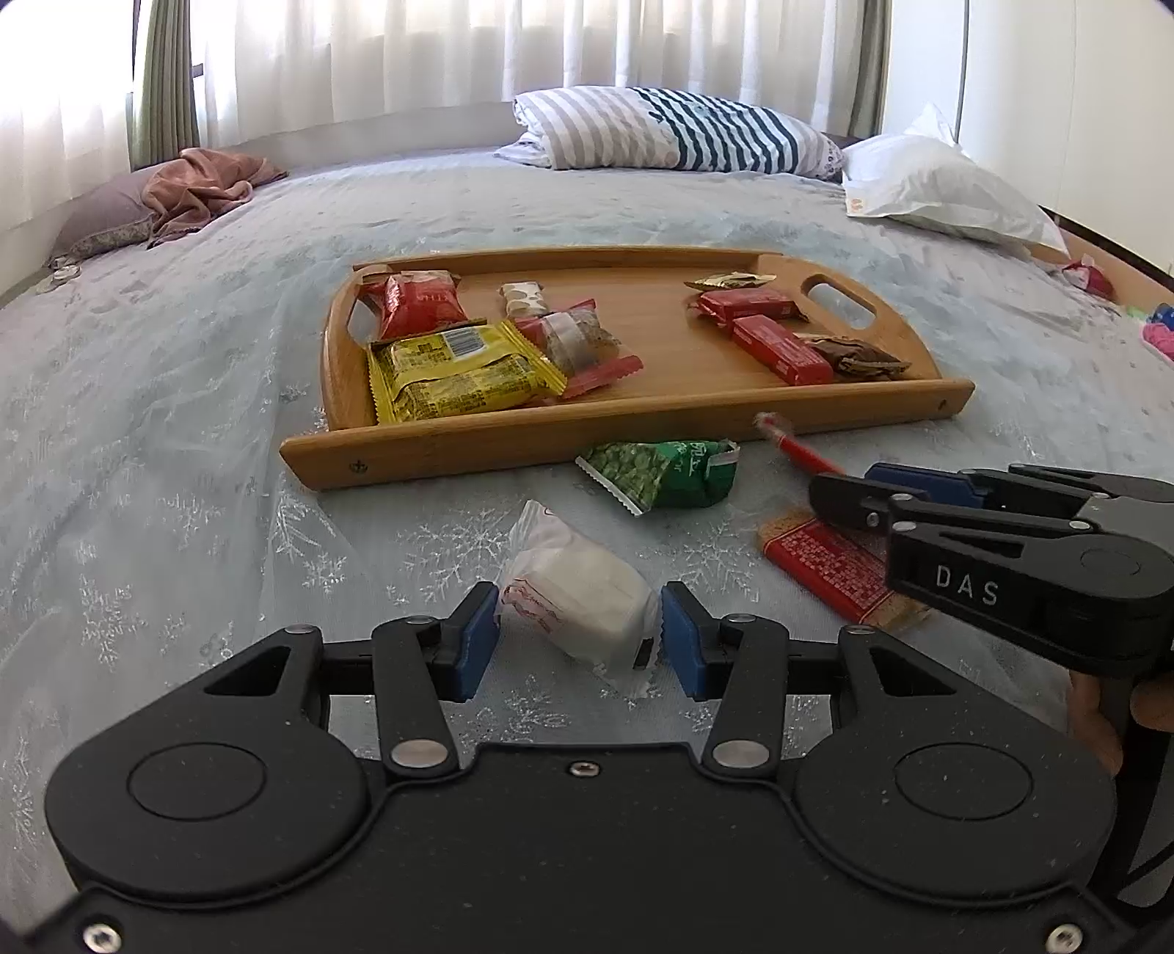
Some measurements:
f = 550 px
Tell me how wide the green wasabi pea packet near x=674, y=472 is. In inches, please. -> Around 1.0in across.
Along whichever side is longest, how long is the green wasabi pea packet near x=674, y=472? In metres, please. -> I'd guess 0.055m.
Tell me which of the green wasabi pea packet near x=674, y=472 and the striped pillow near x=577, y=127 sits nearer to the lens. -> The green wasabi pea packet sits closer.
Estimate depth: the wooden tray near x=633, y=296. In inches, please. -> About 15.1in.
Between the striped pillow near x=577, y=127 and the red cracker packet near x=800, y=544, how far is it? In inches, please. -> Around 45.5in.
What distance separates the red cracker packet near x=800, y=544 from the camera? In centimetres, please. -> I'd estimate 18.6cm.
